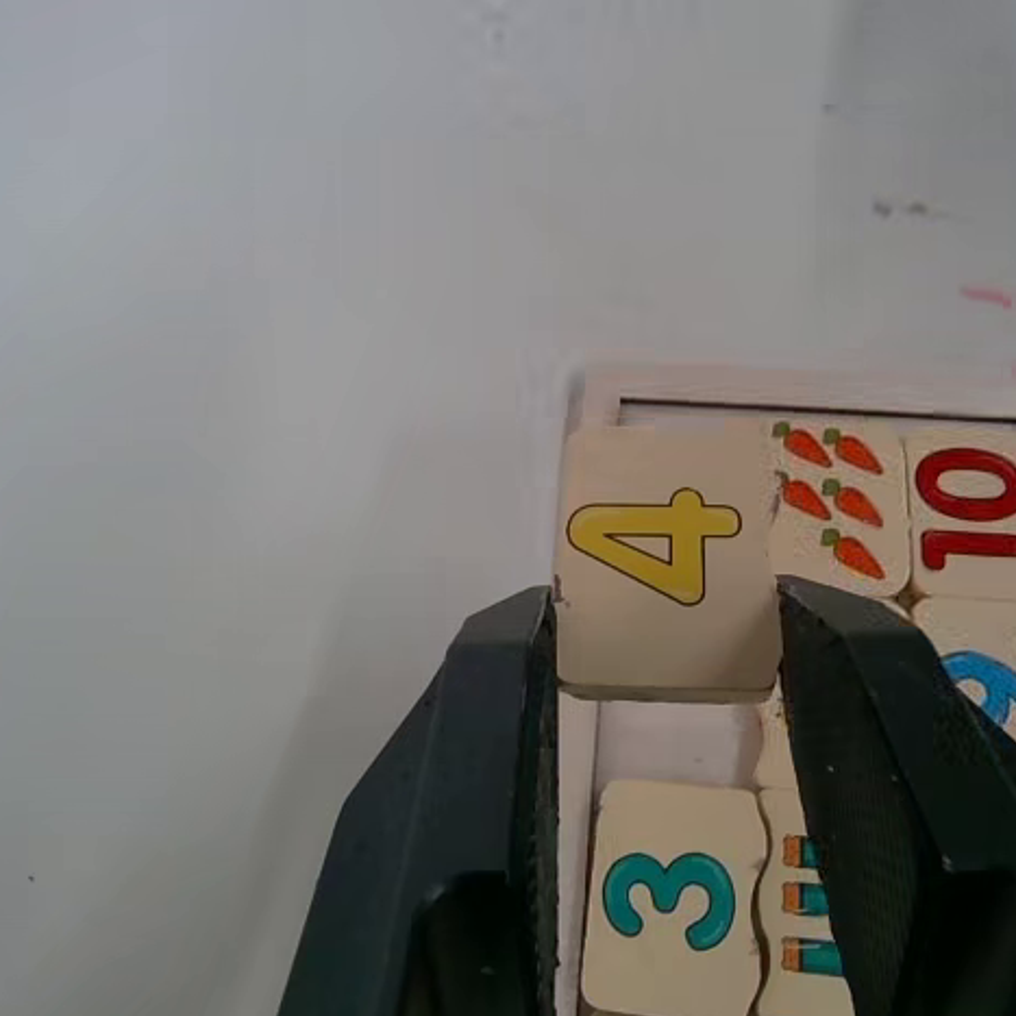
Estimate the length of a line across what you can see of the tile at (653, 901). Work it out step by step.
Real size: about 2.6 cm
Endpoints: (591, 895), (749, 911)
Size in the image = sqrt((749 - 591)^2 + (911 - 895)^2) = 159 px
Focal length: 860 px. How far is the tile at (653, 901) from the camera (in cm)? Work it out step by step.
Depth = focal length * real size / size in the image = 860 * 2.6 / 159 = 14.1 cm
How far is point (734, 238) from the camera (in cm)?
19.4
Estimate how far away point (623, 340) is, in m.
0.185
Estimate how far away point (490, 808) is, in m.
0.062
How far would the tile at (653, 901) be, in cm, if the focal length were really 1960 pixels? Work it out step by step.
Depth = focal length * real size / size in the image = 1960 * 2.6 / 159 = 32.1 cm
